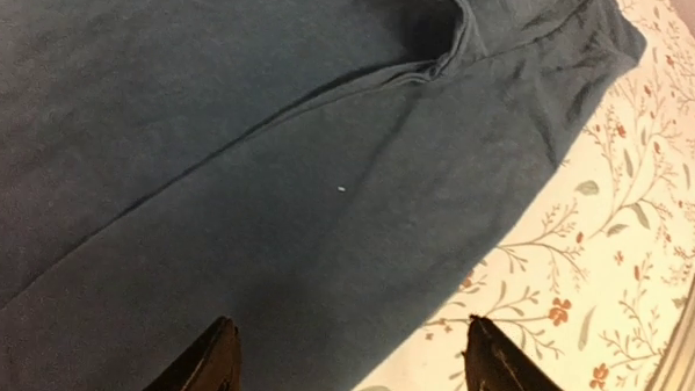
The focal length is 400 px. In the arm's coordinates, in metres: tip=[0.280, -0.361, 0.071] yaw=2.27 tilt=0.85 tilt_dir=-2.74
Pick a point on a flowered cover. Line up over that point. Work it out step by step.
Flowered cover: pixel (585, 284)
Where the gripper would land: (305, 316)
Offset right in the image ≈ 0.170 m
Offset up in the image ≈ 0.002 m
Image right, in the arm's axes = (cos(yaw), sin(yaw)) = (cos(2.27), sin(2.27)) = (-0.644, 0.765)
Image up, in the arm's axes = (-sin(yaw), cos(yaw)) = (-0.765, -0.644)
Move = offset right · image right + offset up · image up = 0.170 · (-0.644, 0.765) + 0.002 · (-0.765, -0.644) = (-0.111, 0.129) m
Target = tip + move = (0.280, -0.361) + (-0.111, 0.129) = (0.169, -0.232) m
Distance to move = √((-0.111)² + 0.129²) = 0.170 m
Already lined up (within 0.02 m)? 0.170 ≥ 0.02, so no
